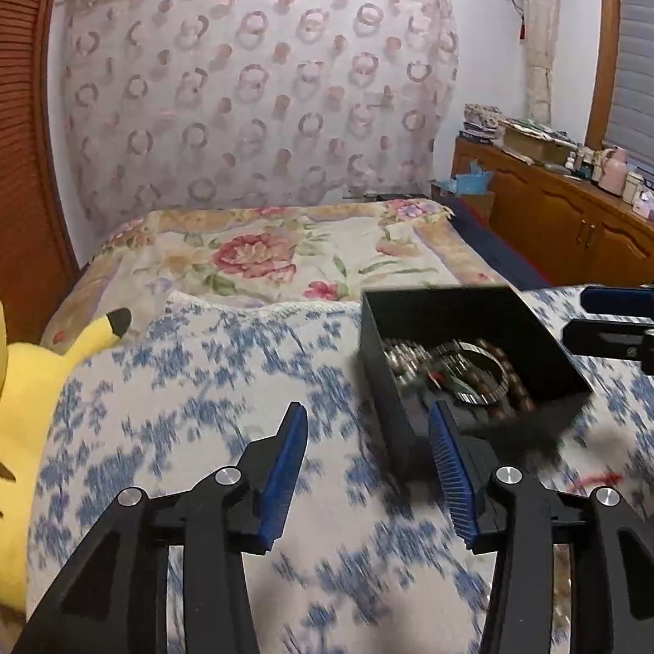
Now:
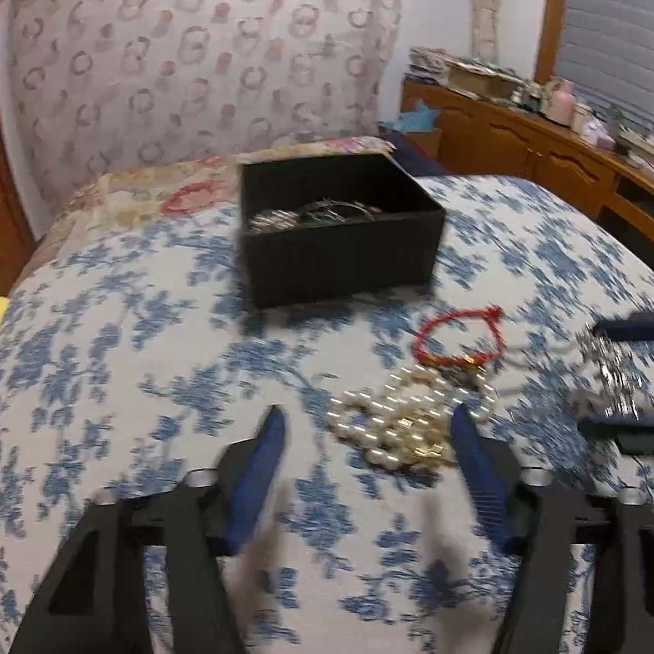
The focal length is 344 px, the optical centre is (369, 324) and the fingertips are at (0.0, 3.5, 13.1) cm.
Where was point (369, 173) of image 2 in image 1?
[496, 308]
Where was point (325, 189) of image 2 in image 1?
[451, 324]
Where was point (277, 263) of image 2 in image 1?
[424, 443]
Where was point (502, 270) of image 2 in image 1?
[609, 419]
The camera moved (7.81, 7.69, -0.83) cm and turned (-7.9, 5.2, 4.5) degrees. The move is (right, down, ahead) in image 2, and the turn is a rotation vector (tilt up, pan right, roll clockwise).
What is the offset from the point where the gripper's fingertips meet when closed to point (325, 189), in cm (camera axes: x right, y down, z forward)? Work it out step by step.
Same point in image 1: (451, 324)
Lens distortion: small
Corrected for the turn = (451, 324) rotated by (7.9, -5.2, -4.5) degrees = (417, 271)
Parallax in x = 417 − 325 = 92 px
Pixels from centre = 417 − 369 = 48 px
Depth = (focal length × move right − pixels from centre × move ahead) ÷ parallax = (344 × 7.81 − 48 × (-0.83)) ÷ 92 = (2686.64 − (-39.84)) ÷ 92 = 2726.48 ÷ 92 = 29.6 cm
Right of the camera ≈ -4.0 cm
Down from the camera ≈ -12.4 cm
From the fingertips = (right, down, depth) − fingertips = (-4.0, -12.4, 29.6) − (0.0, 3.5, 13.1) = (-4.0, -15.9, 16.5) cm
Would closing now pinch that exact spot? no
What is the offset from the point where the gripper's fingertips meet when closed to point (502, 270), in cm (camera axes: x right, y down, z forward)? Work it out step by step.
Same point in image 1: (609, 419)
Lens distortion: too large to triangulate
Depth by eye ≈ 26.7 cm
Right of the camera ≈ 11.1 cm
Down from the camera ≈ -4.5 cm
From the fingertips = (right, down, depth) − fingertips = (11.1, -4.5, 26.7) − (0.0, 3.5, 13.1) = (11.1, -8.0, 13.6) cm
Would closing now pinch that exact spot? no
